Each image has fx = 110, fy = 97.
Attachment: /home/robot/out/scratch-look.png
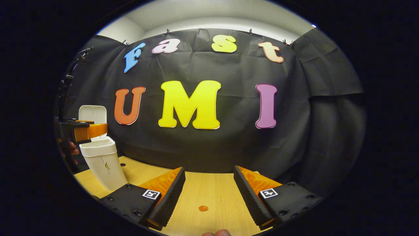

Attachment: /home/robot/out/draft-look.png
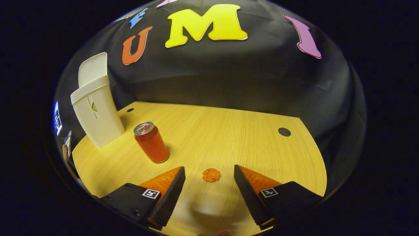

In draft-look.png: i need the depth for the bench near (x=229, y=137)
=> Depth: 333 mm.
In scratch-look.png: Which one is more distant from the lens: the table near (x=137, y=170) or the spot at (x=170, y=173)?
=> Farther: the table near (x=137, y=170)
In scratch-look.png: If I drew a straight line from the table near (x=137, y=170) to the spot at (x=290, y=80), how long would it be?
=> The distance is about 1332 mm.
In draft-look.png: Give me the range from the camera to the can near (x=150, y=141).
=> 198 mm or so.
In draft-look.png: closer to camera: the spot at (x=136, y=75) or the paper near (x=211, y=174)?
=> Pretty sure it's the paper near (x=211, y=174).
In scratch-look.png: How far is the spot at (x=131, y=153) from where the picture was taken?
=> Estimated at 601 mm.
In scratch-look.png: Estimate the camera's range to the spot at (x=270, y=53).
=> Maybe 606 mm.
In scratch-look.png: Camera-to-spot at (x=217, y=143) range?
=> I'd estimate 589 mm.
